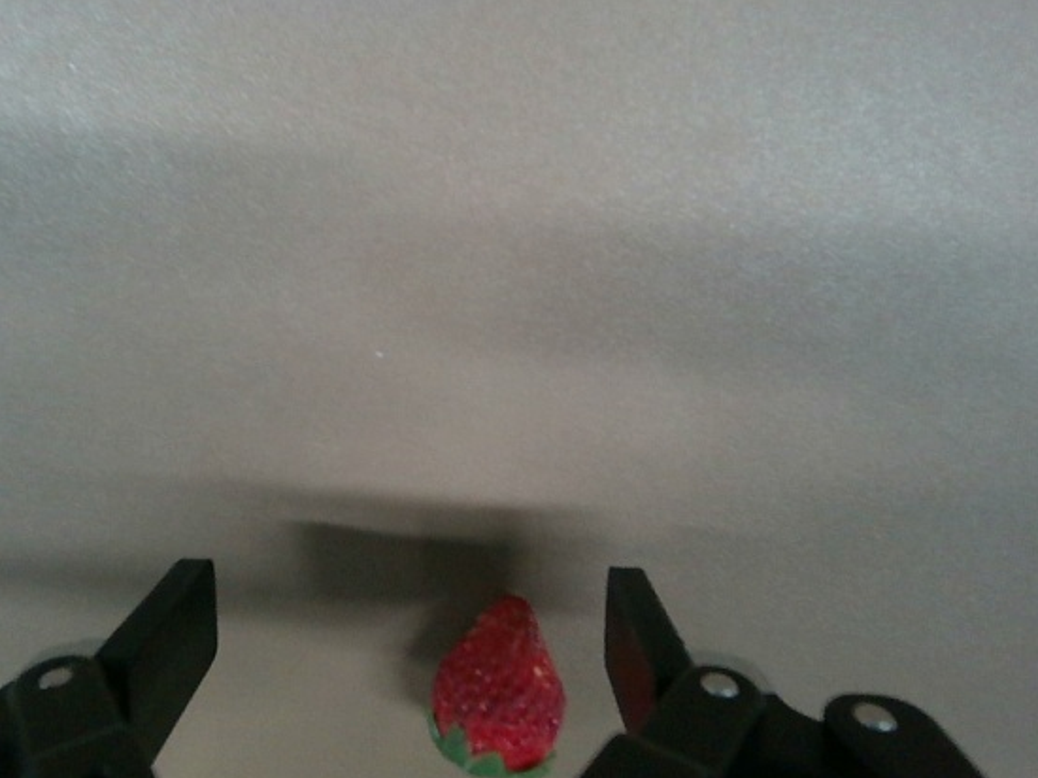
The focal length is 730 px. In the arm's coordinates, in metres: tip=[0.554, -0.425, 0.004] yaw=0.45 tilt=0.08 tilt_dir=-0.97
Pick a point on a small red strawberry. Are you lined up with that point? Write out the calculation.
Small red strawberry: pixel (499, 692)
Spot straight below the gripper: (413, 591)
Error right in the image ≈ 0.019 m
Error up in the image ≈ -0.011 m
Image right, in the arm's axes = (cos(yaw), sin(yaw)) = (cos(0.45), sin(0.45)) = (0.900, 0.435)
Image up, in the arm's axes = (-sin(yaw), cos(yaw)) = (-0.435, 0.900)
Move = error right × image right + error up × image up = 0.019 × (0.900, 0.435) + (-0.011) × (-0.435, 0.900) = (0.022, -0.002) m
Goal = tip + move = (0.554, -0.425) + (0.022, -0.002) = (0.576, -0.427) m
Length of the move = √(0.022² + (-0.002)²) = 0.022 m
Lined up (within 0.02 m)? 0.022 ≥ 0.02, so no
